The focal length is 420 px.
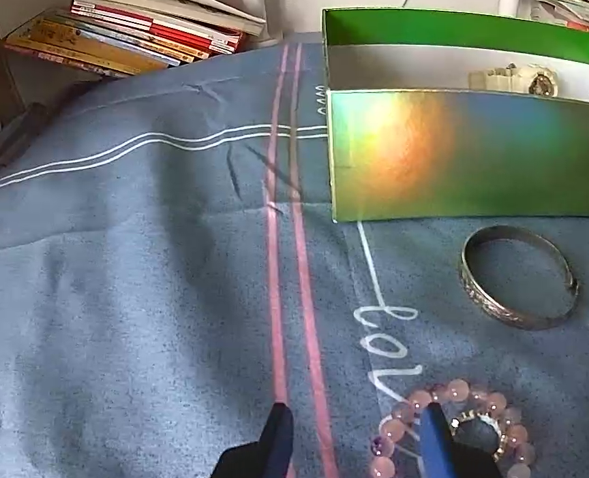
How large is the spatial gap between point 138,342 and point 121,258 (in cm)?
6.3

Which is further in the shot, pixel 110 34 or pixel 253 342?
pixel 110 34

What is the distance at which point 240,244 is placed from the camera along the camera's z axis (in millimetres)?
215

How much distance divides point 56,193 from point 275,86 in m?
0.21

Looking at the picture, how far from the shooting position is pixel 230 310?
0.18 meters

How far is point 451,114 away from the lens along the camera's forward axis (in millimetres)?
170

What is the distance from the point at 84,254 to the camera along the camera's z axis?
23.0 cm

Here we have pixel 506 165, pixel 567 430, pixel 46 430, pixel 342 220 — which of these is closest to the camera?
pixel 567 430

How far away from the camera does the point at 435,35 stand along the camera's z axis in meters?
0.32

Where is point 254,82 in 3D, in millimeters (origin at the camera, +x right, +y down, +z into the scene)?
(-41, -152, 387)

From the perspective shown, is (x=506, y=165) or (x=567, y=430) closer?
(x=567, y=430)

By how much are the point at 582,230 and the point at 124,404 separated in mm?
247

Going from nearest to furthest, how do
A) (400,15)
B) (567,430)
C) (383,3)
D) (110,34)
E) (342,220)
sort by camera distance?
(567,430) < (342,220) < (400,15) < (110,34) < (383,3)

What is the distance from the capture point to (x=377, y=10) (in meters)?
0.31

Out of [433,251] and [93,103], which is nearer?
[433,251]

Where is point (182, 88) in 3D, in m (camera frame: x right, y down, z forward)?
(-0.119, -0.158, 0.408)

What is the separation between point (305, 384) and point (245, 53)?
404 mm

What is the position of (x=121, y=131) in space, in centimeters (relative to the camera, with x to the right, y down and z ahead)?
(-15.7, -10.0, 34.9)

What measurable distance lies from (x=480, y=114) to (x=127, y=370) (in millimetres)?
190

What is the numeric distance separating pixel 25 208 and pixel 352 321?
279 millimetres

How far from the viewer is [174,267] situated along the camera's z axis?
0.21 m

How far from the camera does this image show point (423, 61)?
0.34m

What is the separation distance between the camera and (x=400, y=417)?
13.5cm
